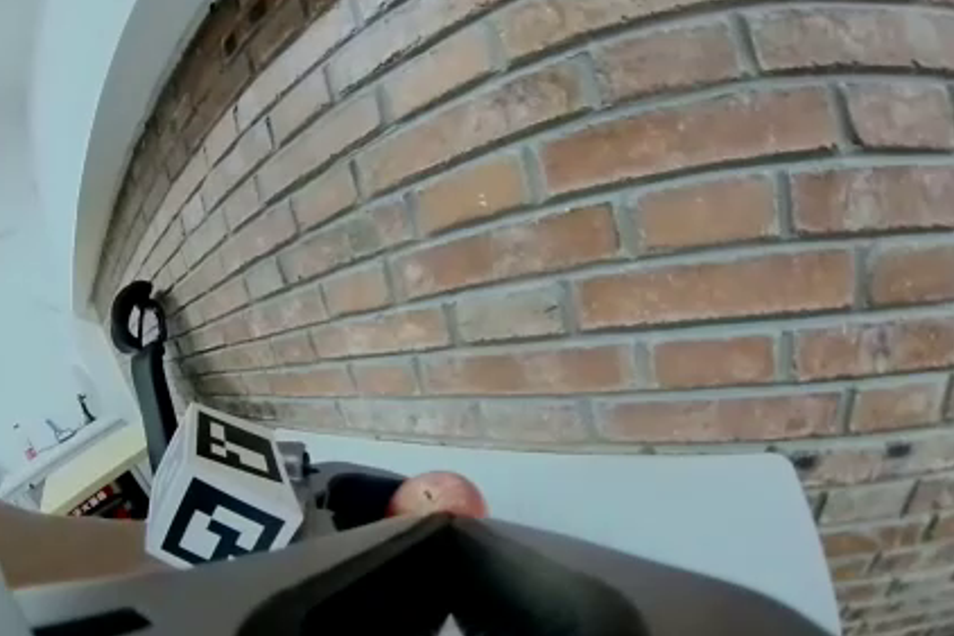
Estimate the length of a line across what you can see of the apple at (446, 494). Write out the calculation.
Real size ≈ 6.7 cm
Opposite edges: (394, 494), (482, 494)
Size in pixels = 482 − 394 = 88 px
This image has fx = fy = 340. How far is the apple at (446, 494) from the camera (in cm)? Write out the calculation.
Distance from the camera = focal length × real size / size in pixels = 340 × 6.7 / 88 = 25.9 cm
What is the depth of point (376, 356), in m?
0.42
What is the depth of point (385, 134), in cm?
29.3
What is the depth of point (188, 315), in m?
0.66
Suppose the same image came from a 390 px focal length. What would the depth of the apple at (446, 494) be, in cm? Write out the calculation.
Distance from the camera = focal length × real size / size in pixels = 390 × 6.7 / 88 = 29.7 cm
